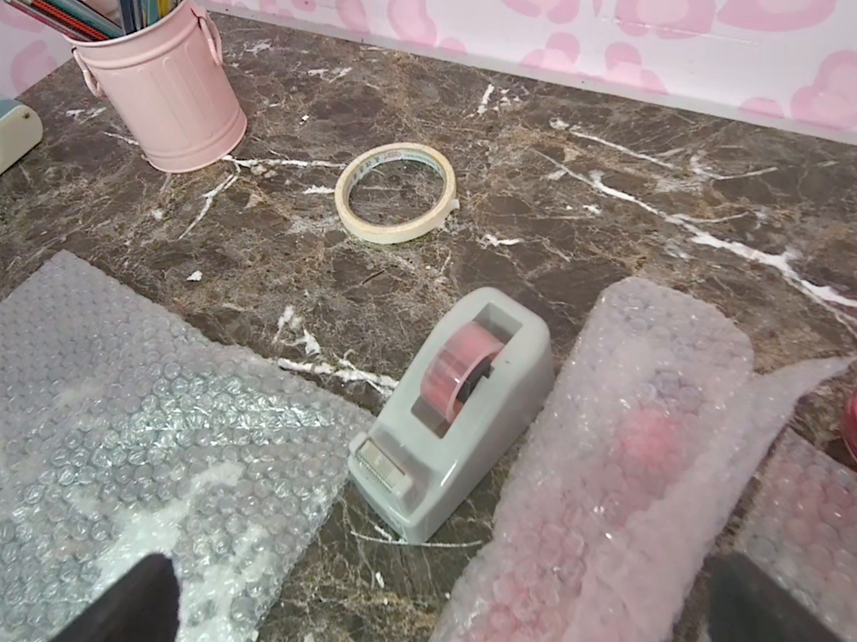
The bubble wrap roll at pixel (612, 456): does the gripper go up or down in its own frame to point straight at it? Down.
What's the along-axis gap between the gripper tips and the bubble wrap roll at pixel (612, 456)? Approximately 4.1 inches.
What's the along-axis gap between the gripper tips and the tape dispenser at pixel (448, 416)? Approximately 5.7 inches.
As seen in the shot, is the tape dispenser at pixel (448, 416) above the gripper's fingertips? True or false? True.
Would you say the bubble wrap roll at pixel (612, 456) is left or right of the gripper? Right.
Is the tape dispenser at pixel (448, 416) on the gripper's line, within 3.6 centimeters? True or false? False.
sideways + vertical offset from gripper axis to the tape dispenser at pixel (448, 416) Right: 0.1 inches, down: 3.5 inches.
